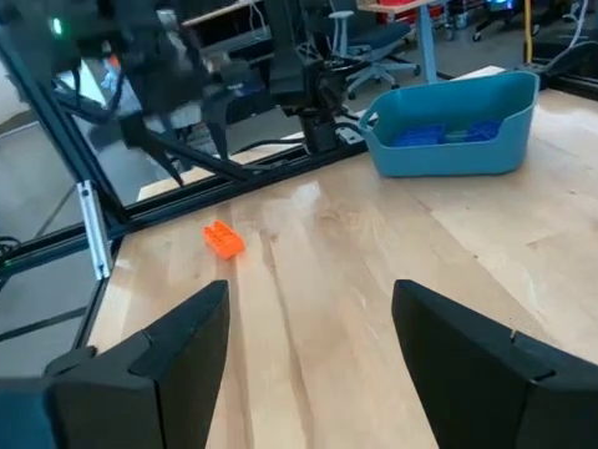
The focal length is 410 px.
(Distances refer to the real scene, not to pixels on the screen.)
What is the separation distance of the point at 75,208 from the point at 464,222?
332.8 cm

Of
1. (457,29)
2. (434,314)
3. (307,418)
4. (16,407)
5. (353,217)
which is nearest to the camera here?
(16,407)

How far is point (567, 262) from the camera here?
0.36 meters

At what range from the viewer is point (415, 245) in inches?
16.82

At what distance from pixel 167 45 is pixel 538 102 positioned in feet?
1.75

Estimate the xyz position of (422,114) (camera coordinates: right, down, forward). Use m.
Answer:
(0.180, -0.161, 0.601)

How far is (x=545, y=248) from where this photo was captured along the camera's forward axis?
375mm

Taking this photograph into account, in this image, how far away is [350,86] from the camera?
3542 millimetres

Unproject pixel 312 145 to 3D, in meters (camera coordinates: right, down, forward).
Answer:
(0.019, -0.126, 0.647)

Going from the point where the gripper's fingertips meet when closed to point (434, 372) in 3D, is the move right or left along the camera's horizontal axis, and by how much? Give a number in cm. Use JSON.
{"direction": "right", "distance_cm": 2.5}

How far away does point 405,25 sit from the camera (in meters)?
3.35

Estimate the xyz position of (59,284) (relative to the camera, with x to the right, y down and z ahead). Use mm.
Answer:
(-1546, 389, 2484)

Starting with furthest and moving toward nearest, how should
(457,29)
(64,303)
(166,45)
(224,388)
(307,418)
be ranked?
(457,29), (64,303), (166,45), (224,388), (307,418)

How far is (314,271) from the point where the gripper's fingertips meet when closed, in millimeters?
328

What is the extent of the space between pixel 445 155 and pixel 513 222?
0.390 ft

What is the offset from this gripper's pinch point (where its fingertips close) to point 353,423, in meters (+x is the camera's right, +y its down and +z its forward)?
(0.034, 0.121, 0.176)

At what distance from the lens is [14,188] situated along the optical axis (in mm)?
3622

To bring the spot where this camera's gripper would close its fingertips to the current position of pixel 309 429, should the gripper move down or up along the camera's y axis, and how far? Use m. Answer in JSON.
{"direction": "down", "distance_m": 0.129}

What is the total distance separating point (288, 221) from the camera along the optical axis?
537mm

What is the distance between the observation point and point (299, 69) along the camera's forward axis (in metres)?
0.56

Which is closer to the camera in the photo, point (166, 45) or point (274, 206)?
point (166, 45)

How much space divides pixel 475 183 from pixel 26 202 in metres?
3.84

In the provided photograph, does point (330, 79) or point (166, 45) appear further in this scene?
point (330, 79)

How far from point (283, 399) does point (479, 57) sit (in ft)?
12.04

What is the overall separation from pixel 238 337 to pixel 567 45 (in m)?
3.02

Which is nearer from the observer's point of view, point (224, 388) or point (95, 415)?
point (95, 415)

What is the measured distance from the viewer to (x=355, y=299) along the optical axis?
15.16 inches
